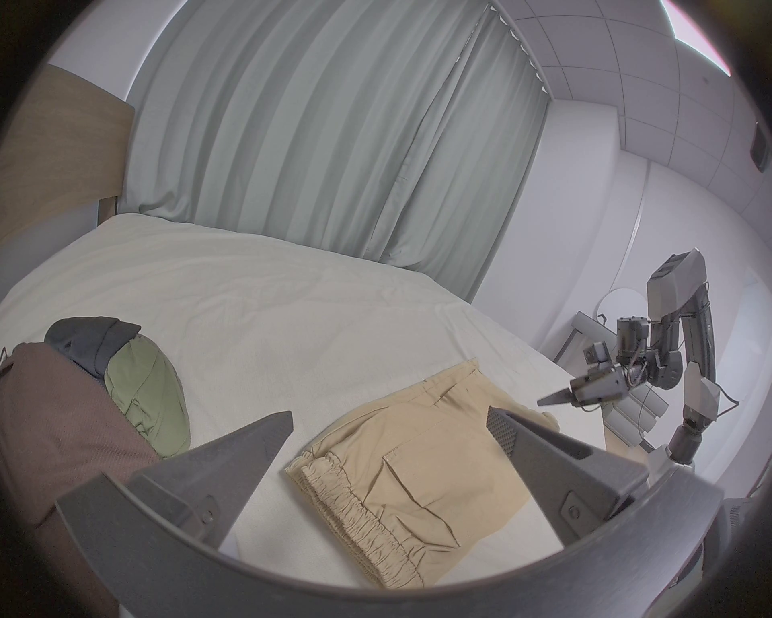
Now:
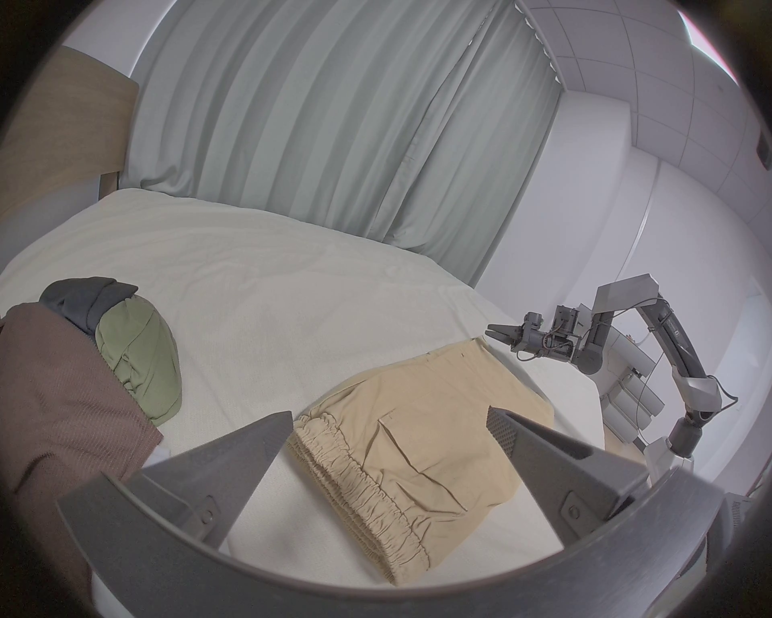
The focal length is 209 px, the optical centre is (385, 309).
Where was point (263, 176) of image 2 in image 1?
[260, 201]
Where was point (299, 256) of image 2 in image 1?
[296, 283]
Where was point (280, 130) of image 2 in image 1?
[275, 155]
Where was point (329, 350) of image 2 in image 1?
[327, 383]
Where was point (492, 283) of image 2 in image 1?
[489, 295]
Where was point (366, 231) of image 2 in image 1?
[362, 252]
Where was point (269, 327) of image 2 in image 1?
[269, 363]
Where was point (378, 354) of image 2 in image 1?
[376, 384]
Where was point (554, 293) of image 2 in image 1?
[551, 302]
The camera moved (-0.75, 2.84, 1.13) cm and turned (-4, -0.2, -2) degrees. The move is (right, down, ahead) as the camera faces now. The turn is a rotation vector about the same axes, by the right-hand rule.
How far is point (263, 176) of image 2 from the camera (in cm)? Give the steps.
In image 1: (260, 201)
Lens distortion: too large to triangulate
Estimated depth ≈ 79.4 cm
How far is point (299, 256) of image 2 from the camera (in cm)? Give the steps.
In image 1: (296, 283)
Lens distortion: small
Without the rotation = (296, 283) rotated by (4, 0.2, 2) degrees = (297, 265)
Shift in y = 265 - 256 = 9 px, too small to triangulate
Estimated depth ≈ 55.1 cm
